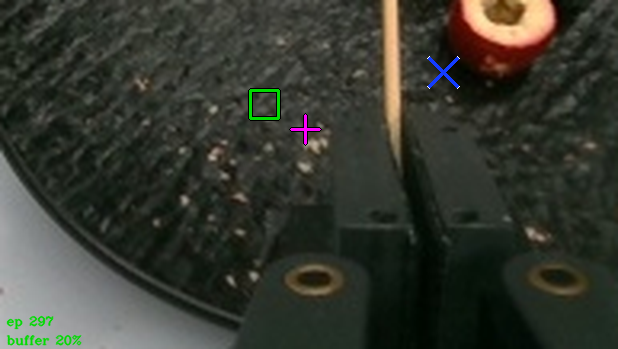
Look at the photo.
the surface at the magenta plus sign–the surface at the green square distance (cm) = 1.3
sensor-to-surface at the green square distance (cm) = 18.1
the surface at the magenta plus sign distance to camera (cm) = 17.9
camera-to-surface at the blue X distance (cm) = 19.6
